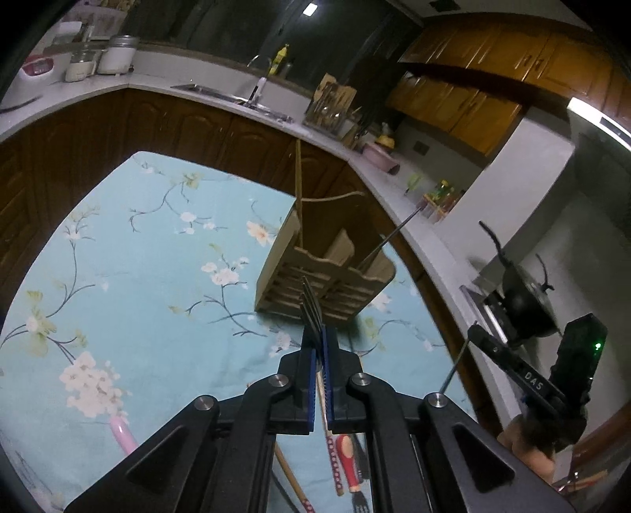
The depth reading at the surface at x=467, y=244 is 104.9cm.
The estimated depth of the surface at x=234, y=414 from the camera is 6.3cm.
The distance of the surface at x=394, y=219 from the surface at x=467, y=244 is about 40.5cm.
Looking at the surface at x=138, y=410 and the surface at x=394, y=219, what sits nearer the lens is the surface at x=138, y=410.
